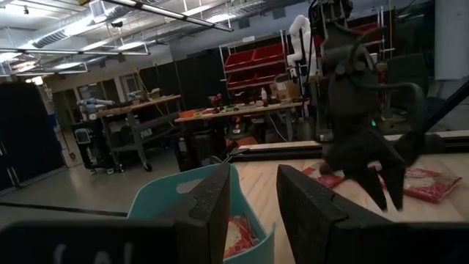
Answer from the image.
**Work out how far left or right the basket at (158, 195) is from the claw. (in centimetres)**
15.7 left

**What's the image-vertical offset of the basket at (158, 195) from the gripper's line in the wrist camera, in centimetres?**
20.6 down

**How far must the end effector move forward until its tips are level with the basket at (158, 195), in centimetres? Digits only.**
28.3

